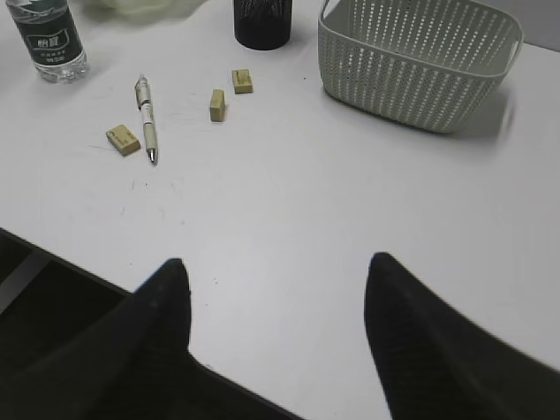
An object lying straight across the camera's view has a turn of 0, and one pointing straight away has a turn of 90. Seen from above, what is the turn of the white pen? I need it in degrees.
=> 74
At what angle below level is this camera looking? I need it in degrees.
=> 53
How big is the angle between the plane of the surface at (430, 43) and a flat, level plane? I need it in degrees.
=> 82
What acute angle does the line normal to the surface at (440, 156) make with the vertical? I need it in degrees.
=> 0
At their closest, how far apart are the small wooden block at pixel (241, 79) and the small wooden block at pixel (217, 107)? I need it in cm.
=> 2.7
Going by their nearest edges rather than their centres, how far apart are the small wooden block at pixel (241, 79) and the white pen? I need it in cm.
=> 9.6
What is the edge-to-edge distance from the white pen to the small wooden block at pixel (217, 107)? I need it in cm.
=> 6.1
